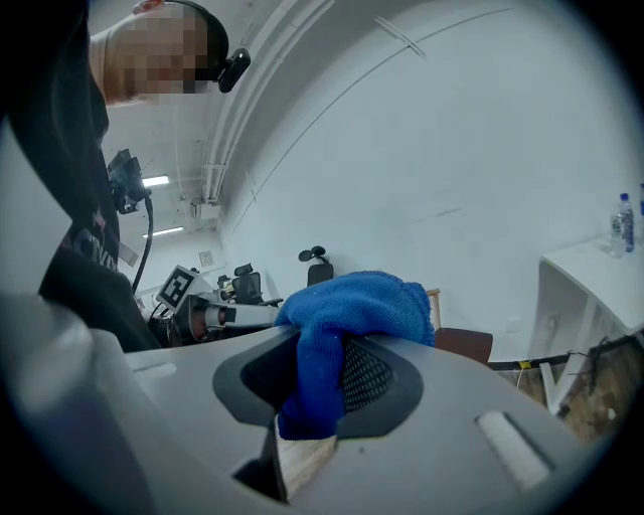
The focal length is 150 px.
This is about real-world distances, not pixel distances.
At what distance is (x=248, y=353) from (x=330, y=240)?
50.04 inches

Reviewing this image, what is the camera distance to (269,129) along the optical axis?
1.531 metres

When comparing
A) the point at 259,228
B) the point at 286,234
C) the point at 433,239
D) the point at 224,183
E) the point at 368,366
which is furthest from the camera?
the point at 224,183

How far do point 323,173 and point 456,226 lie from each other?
1.022 metres

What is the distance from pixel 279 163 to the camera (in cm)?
154.5

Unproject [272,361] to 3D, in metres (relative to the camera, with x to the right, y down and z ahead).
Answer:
(-0.027, 0.058, 0.071)

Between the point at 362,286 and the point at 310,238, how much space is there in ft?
4.651

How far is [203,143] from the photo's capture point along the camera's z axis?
1.948 metres

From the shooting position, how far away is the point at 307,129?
1.148 metres

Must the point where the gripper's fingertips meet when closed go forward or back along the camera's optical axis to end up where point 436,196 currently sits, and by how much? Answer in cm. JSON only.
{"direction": "forward", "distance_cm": 57.4}

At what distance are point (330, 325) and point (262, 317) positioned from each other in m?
0.145

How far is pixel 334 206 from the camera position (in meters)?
1.188

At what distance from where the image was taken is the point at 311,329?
8.4 centimetres

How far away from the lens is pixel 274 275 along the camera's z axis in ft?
7.544

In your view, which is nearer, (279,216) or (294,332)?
(294,332)

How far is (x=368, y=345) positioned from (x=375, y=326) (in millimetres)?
14

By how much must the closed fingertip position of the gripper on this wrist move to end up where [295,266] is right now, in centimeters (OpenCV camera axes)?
(-31.3, 8.4, 170.2)

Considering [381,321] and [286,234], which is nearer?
[381,321]

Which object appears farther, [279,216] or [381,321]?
[279,216]

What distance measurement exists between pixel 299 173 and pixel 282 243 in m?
0.890

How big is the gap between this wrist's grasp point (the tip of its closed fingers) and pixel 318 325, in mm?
27

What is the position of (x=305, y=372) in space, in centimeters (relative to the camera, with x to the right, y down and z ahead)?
(-1.1, 8.0, 8.8)

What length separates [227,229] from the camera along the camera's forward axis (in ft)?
12.134

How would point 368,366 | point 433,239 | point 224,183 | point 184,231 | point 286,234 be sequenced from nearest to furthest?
point 368,366 < point 433,239 < point 286,234 < point 224,183 < point 184,231

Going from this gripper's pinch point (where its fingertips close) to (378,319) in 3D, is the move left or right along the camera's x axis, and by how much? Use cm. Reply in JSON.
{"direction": "right", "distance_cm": 4.1}

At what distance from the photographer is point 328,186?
1179 mm

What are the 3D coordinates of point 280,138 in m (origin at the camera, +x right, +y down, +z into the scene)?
(-0.466, -1.303, 1.431)
